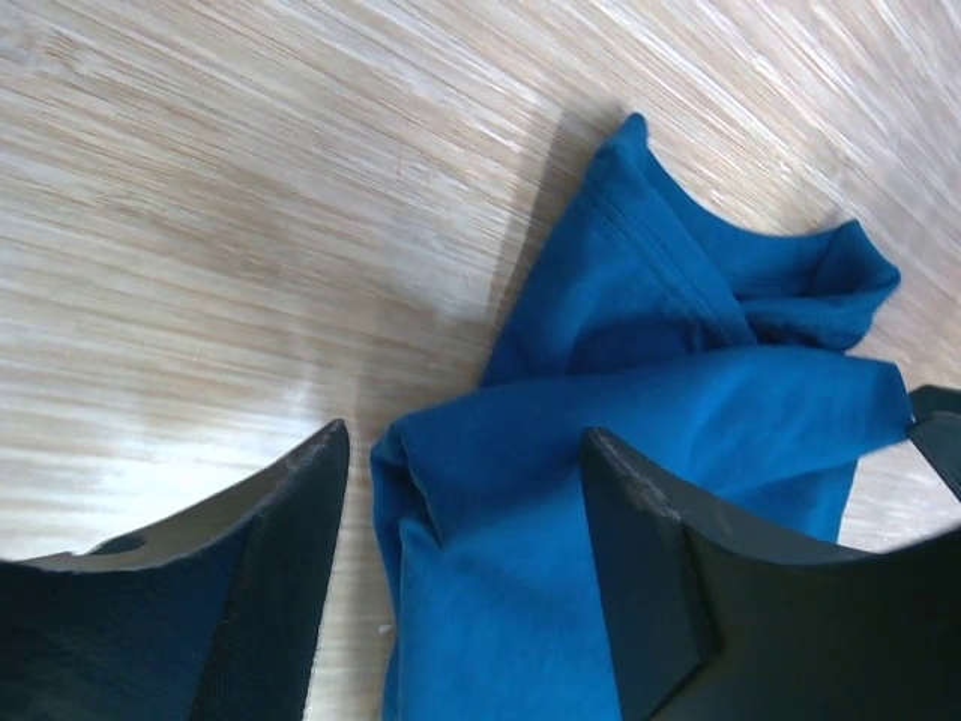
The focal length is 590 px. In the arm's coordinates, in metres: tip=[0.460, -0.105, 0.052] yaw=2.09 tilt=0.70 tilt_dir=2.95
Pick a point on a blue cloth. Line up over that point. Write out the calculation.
Blue cloth: at (692, 334)
Going straight down, the gripper lands at: (455, 424)
Gap right in the picture ≈ 0.096 m
Gap up in the picture ≈ 0.009 m
Picture right, in the arm's axes = (cos(yaw), sin(yaw)) = (cos(2.09), sin(2.09)) = (-0.496, 0.868)
Picture up, in the arm's axes = (-sin(yaw), cos(yaw)) = (-0.868, -0.496)
Move = gap right · picture right + gap up · picture up = 0.096 · (-0.496, 0.868) + 0.009 · (-0.868, -0.496) = (-0.055, 0.079) m
Goal = tip + move = (0.460, -0.105) + (-0.055, 0.079) = (0.405, -0.026) m
Distance to move = √((-0.055)² + 0.079²) = 0.096 m
Lined up to begin with (within 0.02 m)? 0.096 ≥ 0.02, so no
